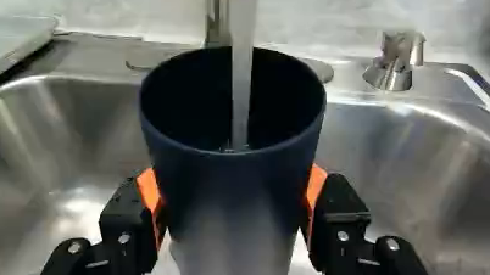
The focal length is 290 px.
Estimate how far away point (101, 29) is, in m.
0.448
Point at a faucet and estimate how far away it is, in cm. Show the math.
Location: (388, 72)
Edge pixels: (383, 89), (410, 31)
Apparent size = √((410 − 383)² + (89 − 31)²) = 64 px
Physical size ≈ 6.7 cm
Distance = focal length × physical size / apparent size = 290 × 6.7 / 64 = 30.4 cm
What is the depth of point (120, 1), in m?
0.422
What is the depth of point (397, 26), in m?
0.384
